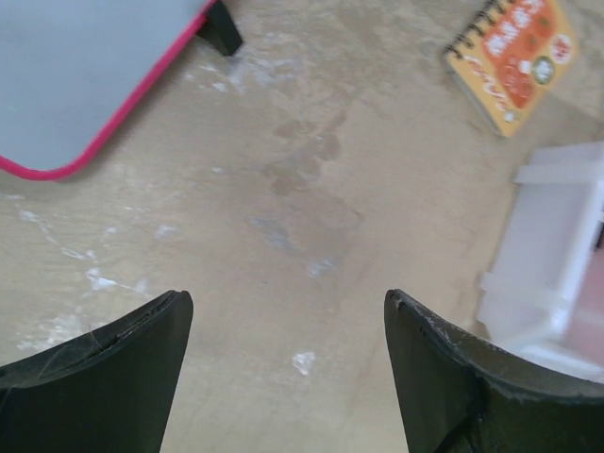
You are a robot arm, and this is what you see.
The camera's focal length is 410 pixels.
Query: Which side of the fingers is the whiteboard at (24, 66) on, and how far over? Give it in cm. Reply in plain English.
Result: Close to 11.7 cm left.
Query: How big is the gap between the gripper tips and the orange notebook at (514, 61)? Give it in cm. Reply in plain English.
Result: About 27.4 cm.
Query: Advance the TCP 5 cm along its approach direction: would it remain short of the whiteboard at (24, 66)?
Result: Yes
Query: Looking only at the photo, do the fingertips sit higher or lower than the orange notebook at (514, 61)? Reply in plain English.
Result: In the photo, the fingertips appear lower than the orange notebook at (514, 61).
